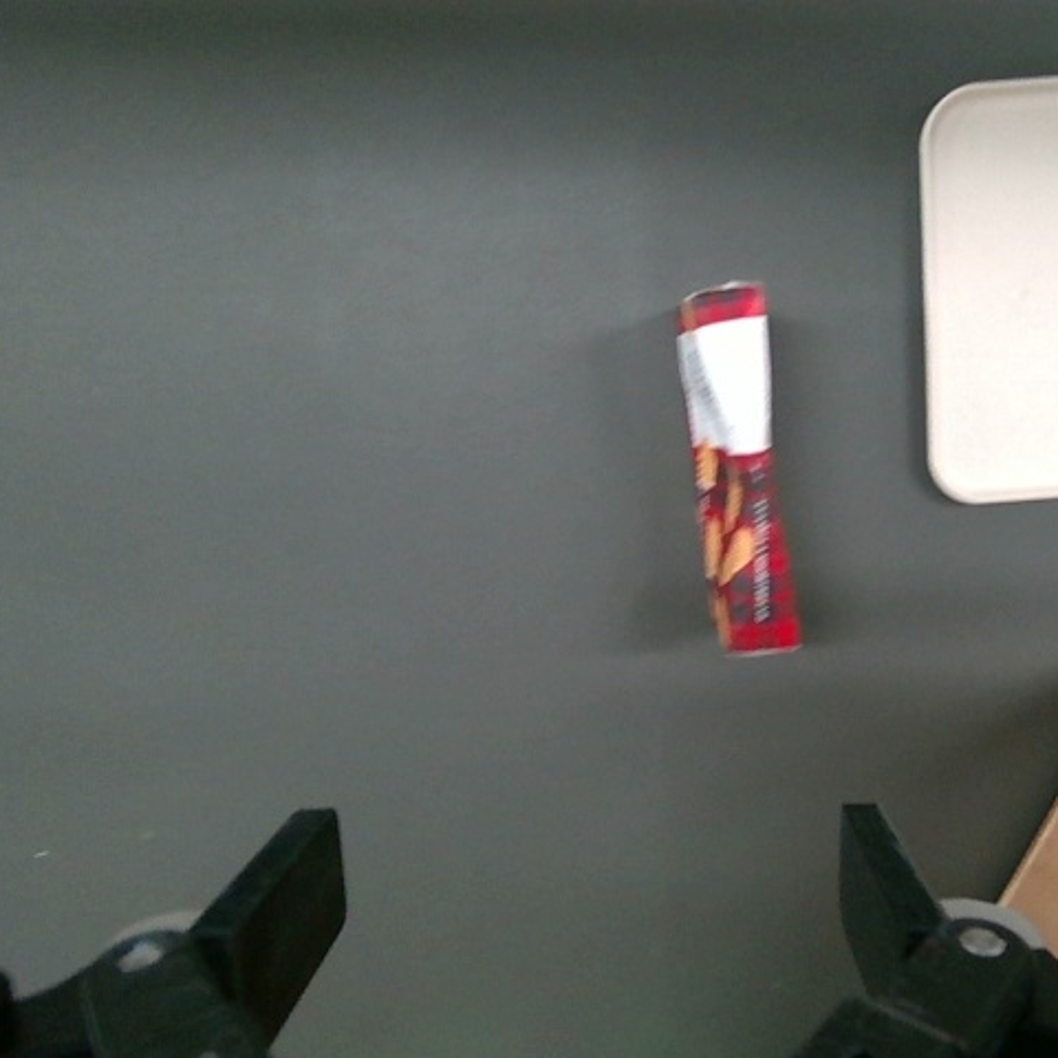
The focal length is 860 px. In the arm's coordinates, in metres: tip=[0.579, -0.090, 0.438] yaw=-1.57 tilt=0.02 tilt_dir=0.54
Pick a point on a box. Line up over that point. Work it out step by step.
Box: at (741, 466)
Where the gripper would land: (633, 524)
Error right in the image ~ 0.063 m
Error up in the image ~ 0.046 m
Image right, in the arm's axes = (cos(yaw), sin(yaw)) = (cos(-1.57), sin(-1.57)) = (0.001, -1.000)
Image up, in the arm's axes = (-sin(yaw), cos(yaw)) = (1.000, 0.001)
Move = error right * image right + error up * image up = 0.063 * (0.001, -1.000) + 0.046 * (1.000, 0.001) = (0.046, -0.063) m
New position = tip + move = (0.579, -0.090) + (0.046, -0.063) = (0.625, -0.153) m
Distance to move = sqrt(0.046**2 + (-0.063)**2) = 0.078 m
Already lined up (within 0.02 m)? 0.078 >= 0.02, so no
